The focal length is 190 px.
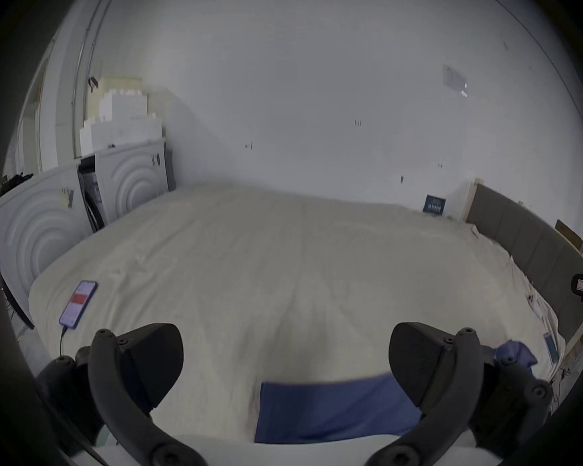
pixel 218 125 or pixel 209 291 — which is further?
pixel 218 125

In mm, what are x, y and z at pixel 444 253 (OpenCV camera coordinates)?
(621, 82, 604)

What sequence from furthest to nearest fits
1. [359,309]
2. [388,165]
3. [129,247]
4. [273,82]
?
[388,165], [273,82], [129,247], [359,309]

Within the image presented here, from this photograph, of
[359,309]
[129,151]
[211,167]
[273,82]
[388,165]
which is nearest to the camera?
[359,309]

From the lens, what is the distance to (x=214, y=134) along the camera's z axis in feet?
3.471

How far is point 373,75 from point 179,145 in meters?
1.352

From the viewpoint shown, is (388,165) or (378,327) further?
(388,165)

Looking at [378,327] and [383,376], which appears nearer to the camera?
[383,376]

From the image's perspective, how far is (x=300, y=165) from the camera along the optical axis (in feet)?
3.578

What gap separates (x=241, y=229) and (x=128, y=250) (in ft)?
1.339

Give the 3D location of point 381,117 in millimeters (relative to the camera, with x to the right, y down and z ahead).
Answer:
(529, -667, 889)

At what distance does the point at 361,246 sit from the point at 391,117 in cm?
84.0

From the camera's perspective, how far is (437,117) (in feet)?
2.635

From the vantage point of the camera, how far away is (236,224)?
0.681 m

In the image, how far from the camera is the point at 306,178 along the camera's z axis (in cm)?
112.2

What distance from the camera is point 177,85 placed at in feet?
2.935

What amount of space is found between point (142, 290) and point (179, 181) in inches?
44.95

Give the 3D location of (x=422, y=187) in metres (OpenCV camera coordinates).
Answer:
(0.863, -0.298, 1.032)

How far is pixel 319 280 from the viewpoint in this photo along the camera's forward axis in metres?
0.464

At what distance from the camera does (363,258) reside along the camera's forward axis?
1.838 ft

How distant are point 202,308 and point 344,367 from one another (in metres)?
0.305

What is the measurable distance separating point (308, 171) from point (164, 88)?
4.092ft

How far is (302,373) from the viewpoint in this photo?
261 mm
